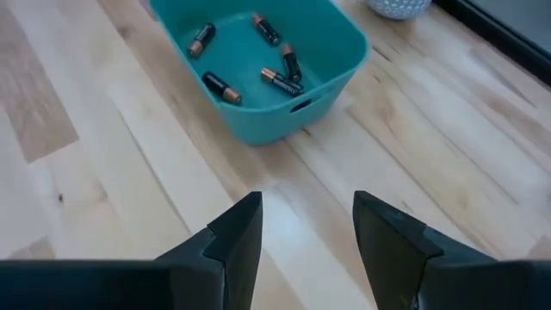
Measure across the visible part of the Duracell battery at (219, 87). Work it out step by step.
Actual span ≈ 4.8 cm
Opposite edges: (203, 75), (238, 102)
Apparent span = √((238 − 203)² + (102 − 75)²) = 44 px
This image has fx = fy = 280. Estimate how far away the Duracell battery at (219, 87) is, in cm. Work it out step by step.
Distance = focal length × actual span ÷ apparent span = 280 × 4.8 ÷ 44 = 30.5 cm
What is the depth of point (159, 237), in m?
0.233
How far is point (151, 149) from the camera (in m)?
0.268
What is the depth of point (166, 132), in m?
0.277
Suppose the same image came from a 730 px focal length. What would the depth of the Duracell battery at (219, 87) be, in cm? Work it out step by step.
Distance = focal length × actual span ÷ apparent span = 730 × 4.8 ÷ 44 = 79.6 cm
